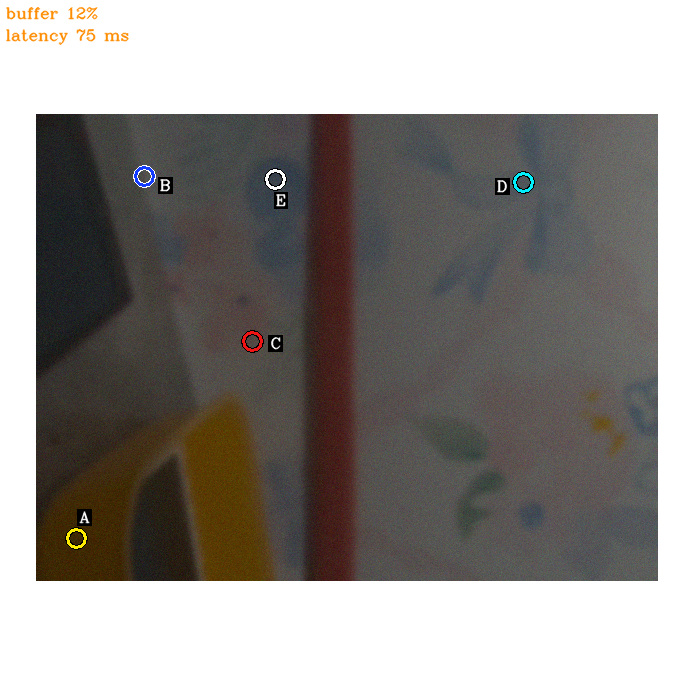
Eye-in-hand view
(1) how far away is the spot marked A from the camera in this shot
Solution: 0.367m
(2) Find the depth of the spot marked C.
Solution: 0.650m
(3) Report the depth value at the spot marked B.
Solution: 0.594m
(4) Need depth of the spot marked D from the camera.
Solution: 0.574m
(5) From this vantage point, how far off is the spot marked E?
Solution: 0.591m
